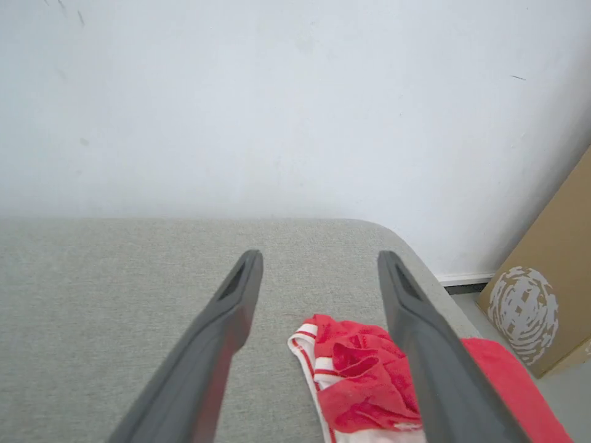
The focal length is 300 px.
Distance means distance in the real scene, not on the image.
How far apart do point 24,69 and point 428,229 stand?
0.730 meters

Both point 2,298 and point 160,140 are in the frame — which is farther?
point 160,140

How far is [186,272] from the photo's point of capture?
1.016ft

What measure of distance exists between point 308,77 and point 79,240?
1.145 ft

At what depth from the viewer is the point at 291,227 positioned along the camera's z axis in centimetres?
40.9

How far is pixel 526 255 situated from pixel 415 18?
582mm

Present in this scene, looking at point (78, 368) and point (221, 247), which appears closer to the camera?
point (78, 368)

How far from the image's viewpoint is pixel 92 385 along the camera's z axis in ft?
0.685

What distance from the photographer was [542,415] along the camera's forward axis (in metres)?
0.219

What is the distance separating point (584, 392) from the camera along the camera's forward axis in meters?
0.597

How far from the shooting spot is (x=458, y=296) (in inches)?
31.89

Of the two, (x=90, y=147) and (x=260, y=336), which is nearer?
(x=260, y=336)

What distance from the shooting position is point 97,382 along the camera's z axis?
0.692 ft

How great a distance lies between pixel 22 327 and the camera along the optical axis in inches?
9.29

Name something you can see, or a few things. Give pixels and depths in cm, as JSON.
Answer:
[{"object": "garment", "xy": [360, 381], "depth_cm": 18.5}]

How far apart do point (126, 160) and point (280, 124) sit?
23.2 centimetres

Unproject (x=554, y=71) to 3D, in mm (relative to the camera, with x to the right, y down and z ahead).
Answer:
(471, -275, 498)

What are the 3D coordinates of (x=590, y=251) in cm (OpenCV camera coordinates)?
(58.7, 6.0, 54.3)
